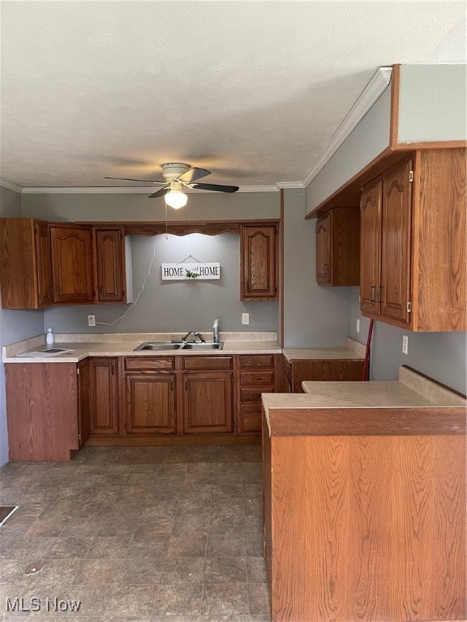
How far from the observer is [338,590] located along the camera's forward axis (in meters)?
1.86

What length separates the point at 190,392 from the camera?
4.00 m

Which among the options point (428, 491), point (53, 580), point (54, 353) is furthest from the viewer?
point (54, 353)

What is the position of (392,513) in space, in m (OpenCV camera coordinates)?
(0.72, 0.92, 1.85)

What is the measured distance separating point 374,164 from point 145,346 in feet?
10.0

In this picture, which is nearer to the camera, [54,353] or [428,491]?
[428,491]

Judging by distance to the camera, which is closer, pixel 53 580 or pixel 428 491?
pixel 428 491

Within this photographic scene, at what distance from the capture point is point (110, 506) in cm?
296

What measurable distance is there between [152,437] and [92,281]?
5.56 feet

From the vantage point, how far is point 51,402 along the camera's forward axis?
12.2ft

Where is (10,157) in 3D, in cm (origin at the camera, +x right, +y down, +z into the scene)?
(-163, -112, 300)

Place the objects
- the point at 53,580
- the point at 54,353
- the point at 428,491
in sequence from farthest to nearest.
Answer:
the point at 54,353, the point at 53,580, the point at 428,491

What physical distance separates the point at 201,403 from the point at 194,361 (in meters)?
0.42

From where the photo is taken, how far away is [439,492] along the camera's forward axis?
6.02 feet

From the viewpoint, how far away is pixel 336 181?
9.10ft

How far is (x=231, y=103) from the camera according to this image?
2.08 m

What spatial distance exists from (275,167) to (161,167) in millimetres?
914

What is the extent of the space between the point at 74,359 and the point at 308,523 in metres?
2.59

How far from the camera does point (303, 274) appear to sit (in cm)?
405

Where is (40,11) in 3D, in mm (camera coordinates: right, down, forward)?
(-644, -998, 1365)

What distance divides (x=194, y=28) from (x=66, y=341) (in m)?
3.72

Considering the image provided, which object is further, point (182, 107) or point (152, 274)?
point (152, 274)

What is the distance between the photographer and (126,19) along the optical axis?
140cm
